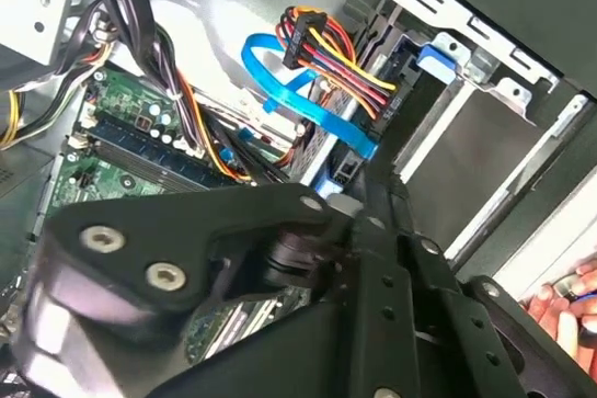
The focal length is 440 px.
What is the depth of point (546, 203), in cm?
20.0
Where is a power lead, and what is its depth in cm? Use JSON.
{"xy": [310, 20], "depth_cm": 18.0}
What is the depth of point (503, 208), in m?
0.207
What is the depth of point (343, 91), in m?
0.234
